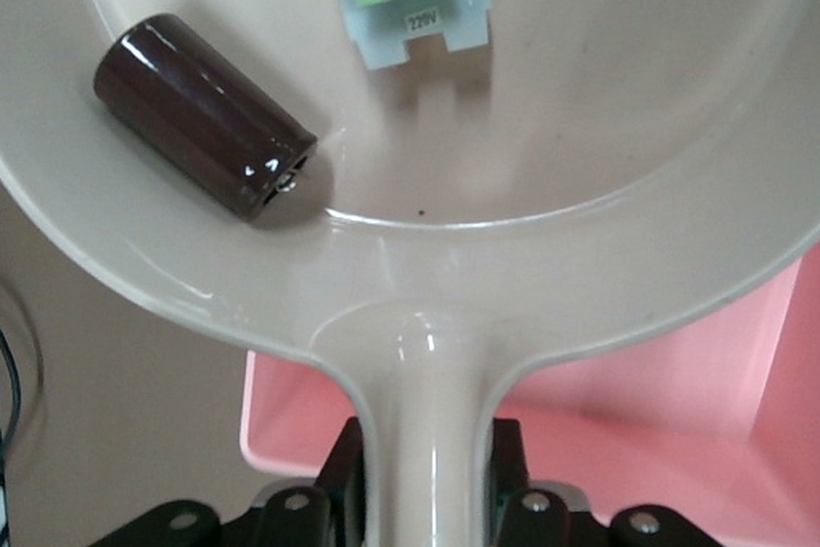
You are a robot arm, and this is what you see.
the dark short cylinder_width (centimeters): 2.9
the dark short cylinder z-depth (centimeters): 15.7
straight-line distance the dark short cylinder @ (163,81) to the pink bin @ (742,420) (centimeters): 39.3
camera-to-pink bin distance (centimeters): 40.8
